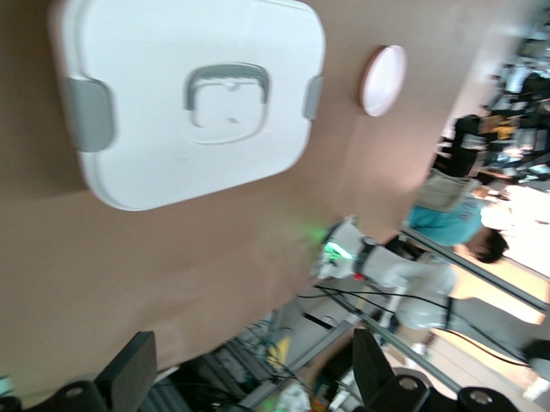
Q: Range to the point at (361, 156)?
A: Around 99 cm.
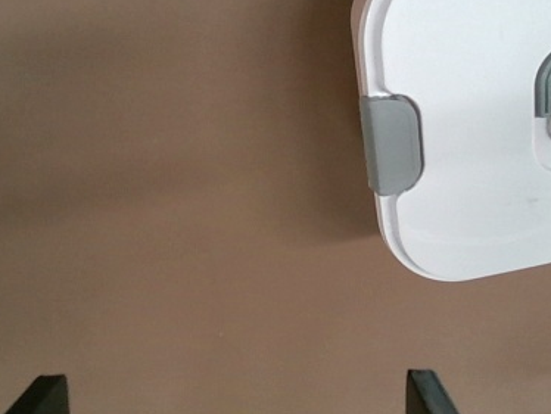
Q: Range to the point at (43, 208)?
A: Around 51 cm.
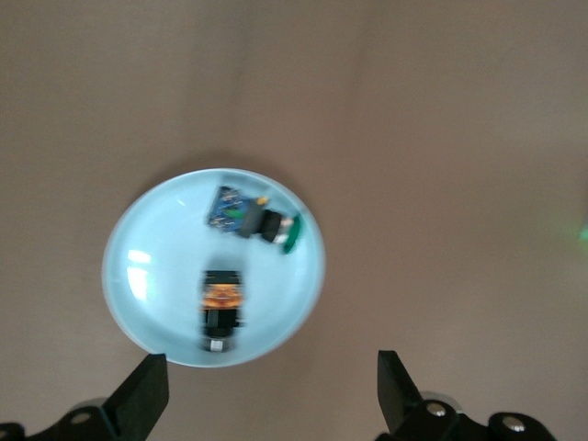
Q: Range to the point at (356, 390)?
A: Around 41 cm.
